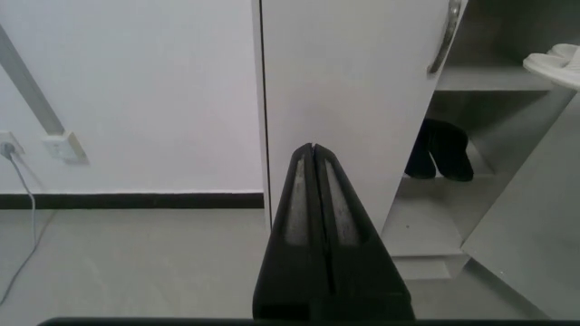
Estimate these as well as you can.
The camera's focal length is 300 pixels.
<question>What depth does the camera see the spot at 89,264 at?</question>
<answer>Approx. 87.0 centimetres.</answer>
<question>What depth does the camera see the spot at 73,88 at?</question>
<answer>Approx. 71.8 centimetres.</answer>
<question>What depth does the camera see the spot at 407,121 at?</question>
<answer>Approx. 46.9 centimetres.</answer>
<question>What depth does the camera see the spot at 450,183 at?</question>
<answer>Approx. 82.5 centimetres.</answer>
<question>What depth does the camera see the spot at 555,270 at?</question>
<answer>Approx. 58.1 centimetres.</answer>
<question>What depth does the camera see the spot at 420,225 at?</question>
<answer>Approx. 81.0 centimetres.</answer>
